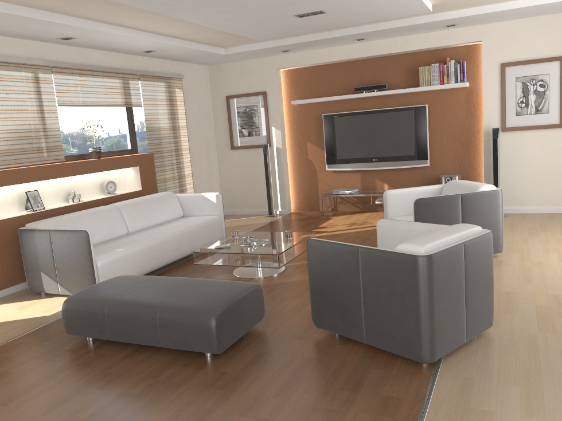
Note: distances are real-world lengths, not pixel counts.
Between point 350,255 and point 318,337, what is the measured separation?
67 cm

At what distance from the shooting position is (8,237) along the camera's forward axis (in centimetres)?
500

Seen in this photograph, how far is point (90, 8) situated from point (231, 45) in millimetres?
2796

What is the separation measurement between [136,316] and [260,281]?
1.62 m

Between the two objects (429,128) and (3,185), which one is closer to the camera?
(3,185)

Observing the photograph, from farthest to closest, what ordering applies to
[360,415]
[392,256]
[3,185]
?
[3,185] > [392,256] > [360,415]

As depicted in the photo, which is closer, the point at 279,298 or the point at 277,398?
the point at 277,398

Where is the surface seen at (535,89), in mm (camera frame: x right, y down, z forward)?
(3271, -1552, 6537)

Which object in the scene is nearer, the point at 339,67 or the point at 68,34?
the point at 68,34

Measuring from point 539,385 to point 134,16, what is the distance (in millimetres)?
4649

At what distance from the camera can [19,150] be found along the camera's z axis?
521 cm

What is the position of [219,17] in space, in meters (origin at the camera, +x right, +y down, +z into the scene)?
(-0.61, -1.91, 5.03)

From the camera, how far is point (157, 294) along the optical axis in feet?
11.2

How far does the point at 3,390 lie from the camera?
2.97 metres

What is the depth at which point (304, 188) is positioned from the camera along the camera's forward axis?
839 centimetres

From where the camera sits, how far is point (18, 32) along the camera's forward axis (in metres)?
4.96

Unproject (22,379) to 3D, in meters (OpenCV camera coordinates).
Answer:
(-1.58, 1.03, 3.10)

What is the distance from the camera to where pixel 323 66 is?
7898 millimetres

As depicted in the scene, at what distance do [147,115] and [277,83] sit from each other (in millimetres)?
2157

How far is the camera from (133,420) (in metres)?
2.53

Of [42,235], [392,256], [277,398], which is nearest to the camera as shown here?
[277,398]

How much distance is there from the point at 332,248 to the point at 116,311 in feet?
4.86

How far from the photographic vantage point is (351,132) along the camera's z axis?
7.80m
